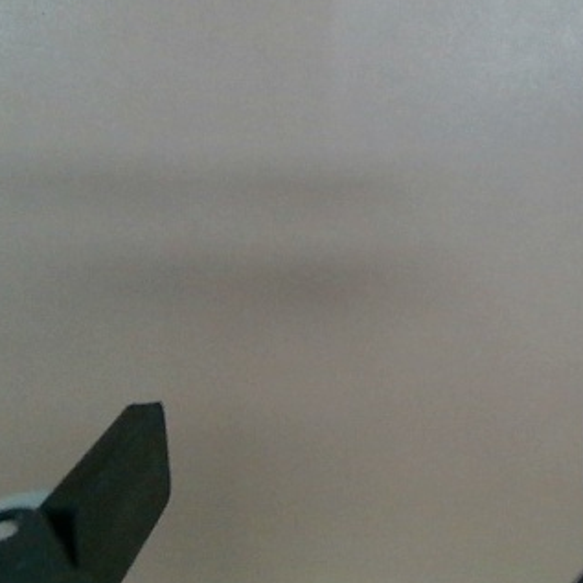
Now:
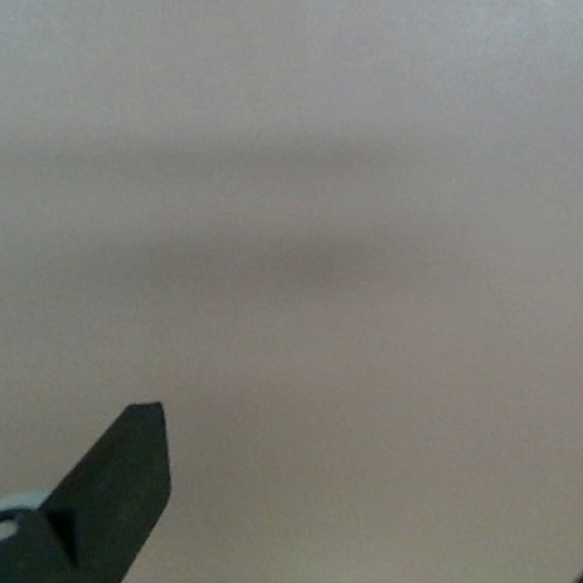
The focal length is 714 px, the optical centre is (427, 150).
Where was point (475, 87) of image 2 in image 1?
[496, 121]
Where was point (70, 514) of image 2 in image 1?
on the gripper
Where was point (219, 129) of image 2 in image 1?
[244, 156]
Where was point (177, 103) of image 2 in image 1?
[204, 130]
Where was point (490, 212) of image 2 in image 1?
[507, 244]
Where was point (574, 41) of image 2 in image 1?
out of view
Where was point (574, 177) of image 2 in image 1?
out of view
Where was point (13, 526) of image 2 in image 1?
on the gripper
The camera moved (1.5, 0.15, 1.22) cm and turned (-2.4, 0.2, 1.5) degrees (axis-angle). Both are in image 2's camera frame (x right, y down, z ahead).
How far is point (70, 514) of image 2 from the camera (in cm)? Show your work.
In image 1: it moves with the camera, so can't triangulate
Depth by eye ≈ 11.4 cm
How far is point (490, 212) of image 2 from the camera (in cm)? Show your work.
In image 1: (507, 244)
Lens distortion: small
Without the rotation = (507, 244) rotated by (2.4, -0.2, -1.5) degrees = (506, 212)
Disparity in x = 506 − 490 = 16 px
Pixels from centre = 506 − 427 = 79 px
Depth = (focal length × move right − pixels from centre × move ahead) / disparity = (714 × 1.5 − 79 × 1.22) / 16 = (1071 − 96.38) / 16 = 974.62 / 16 = 60.9 cm
